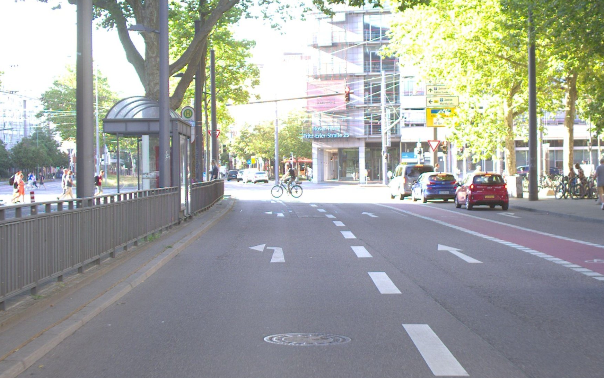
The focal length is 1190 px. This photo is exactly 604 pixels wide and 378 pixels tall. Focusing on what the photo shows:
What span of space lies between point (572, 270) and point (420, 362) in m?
9.55

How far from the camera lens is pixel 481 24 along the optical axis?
194ft

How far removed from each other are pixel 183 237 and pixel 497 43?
40580mm

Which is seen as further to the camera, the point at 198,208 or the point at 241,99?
the point at 241,99

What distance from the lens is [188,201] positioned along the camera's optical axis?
95.4ft

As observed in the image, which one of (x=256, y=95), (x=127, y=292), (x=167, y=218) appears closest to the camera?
(x=127, y=292)

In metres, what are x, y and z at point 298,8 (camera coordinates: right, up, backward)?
(-0.14, 7.24, -47.93)

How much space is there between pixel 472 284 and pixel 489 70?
5203cm

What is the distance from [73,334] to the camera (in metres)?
10.6

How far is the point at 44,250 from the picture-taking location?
40.4 ft

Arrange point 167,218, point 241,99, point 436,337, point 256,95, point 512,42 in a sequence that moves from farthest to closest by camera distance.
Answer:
point 241,99
point 256,95
point 512,42
point 167,218
point 436,337

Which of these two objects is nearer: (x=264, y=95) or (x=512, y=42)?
(x=512, y=42)

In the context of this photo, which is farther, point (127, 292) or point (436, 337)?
point (127, 292)

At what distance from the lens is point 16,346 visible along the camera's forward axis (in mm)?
9654

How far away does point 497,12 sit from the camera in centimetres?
5491

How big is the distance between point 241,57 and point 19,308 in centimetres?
4727

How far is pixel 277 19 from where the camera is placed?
1893 inches

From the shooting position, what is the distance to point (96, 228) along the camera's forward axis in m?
15.5

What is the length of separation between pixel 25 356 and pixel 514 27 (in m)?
44.1

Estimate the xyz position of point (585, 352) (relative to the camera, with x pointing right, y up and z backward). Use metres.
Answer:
(2.46, -1.40, -10.30)

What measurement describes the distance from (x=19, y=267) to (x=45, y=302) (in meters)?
0.86

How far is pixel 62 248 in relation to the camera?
13257 mm

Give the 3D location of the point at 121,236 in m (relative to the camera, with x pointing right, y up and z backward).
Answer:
(-2.71, -0.71, -17.81)
